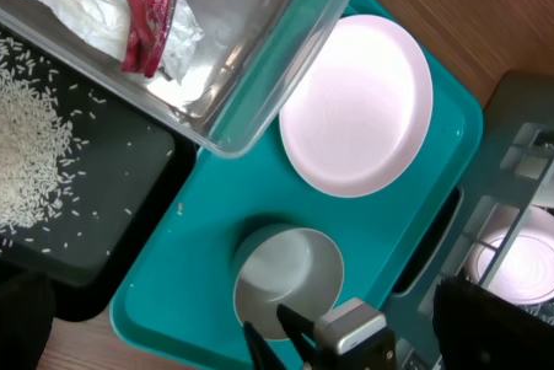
How far to go forward till I'm level with the bowl near (289, 273)?
A. 582 mm B. 267 mm C. 1266 mm D. 2755 mm
=> B
Is the bowl near (289, 273) rightward of where the gripper currently is?
A. No B. Yes
=> B
